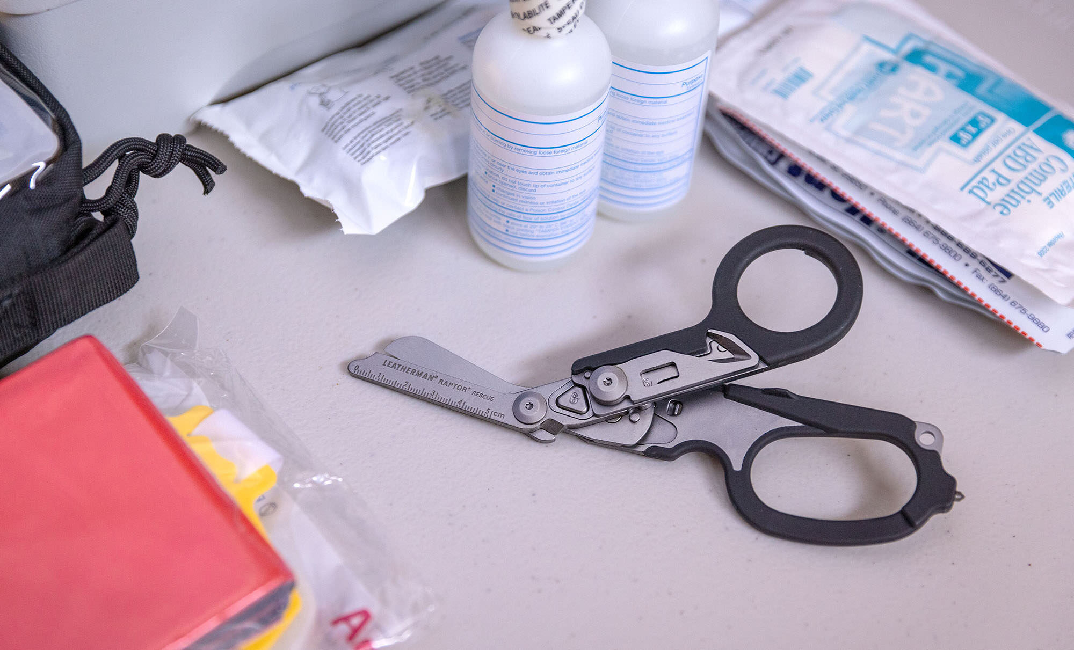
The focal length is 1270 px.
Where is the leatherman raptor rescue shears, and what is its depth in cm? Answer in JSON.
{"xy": [699, 397], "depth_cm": 35.1}
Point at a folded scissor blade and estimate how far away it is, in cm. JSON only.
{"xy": [443, 391], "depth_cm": 35.3}
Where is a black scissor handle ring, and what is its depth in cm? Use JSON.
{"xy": [827, 427], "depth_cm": 34.3}
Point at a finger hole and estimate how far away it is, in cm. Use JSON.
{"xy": [833, 476], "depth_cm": 35.0}
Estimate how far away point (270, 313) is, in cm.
37.3
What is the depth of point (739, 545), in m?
0.34
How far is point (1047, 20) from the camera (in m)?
0.46
